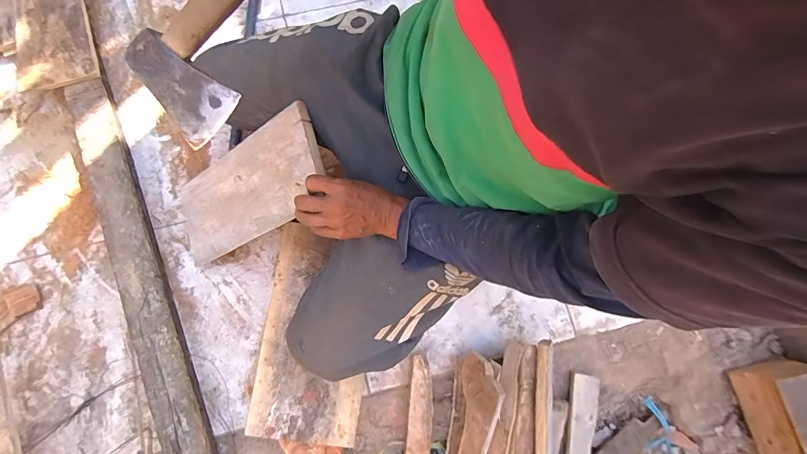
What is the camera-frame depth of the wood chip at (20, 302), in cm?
73.2
